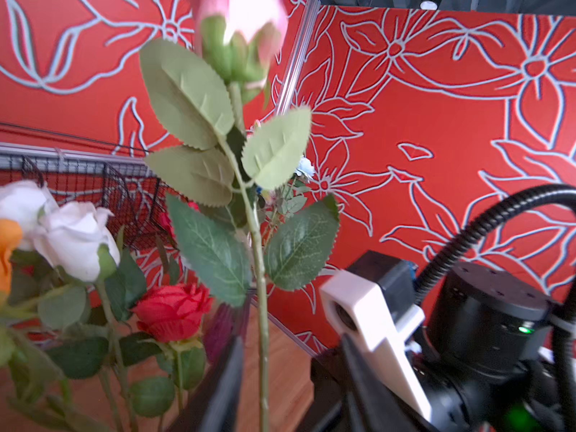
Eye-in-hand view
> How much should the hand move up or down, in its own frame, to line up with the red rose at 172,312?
Down by 10.7 centimeters
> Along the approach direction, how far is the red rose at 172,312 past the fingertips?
11.1 centimeters
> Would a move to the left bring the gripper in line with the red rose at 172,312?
Yes
